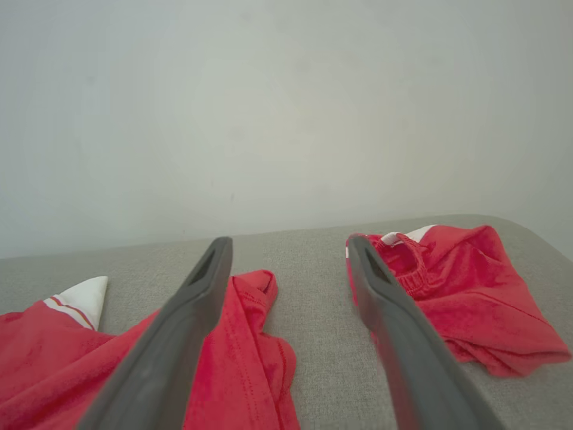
[request] The surface at (141, 361) nearer to the lens than the surface at (54, 108)?
[reply] Yes.
[request] Tell me the distance between the camera and the surface at (415, 162). Measure in millimeters. Digits only.
[reply] 519
[request] Who's farther from the camera here, the surface at (285, 348) or the surface at (218, 157)?
[reply] surface at (218, 157)
[request] I want to know how far the surface at (242, 123) is from the camera. Measure in millimeters. Digits only.
[reply] 502
[request] I want to know how far the surface at (68, 108) is from the camera. Measure in millimeters. Digits only.
[reply] 501
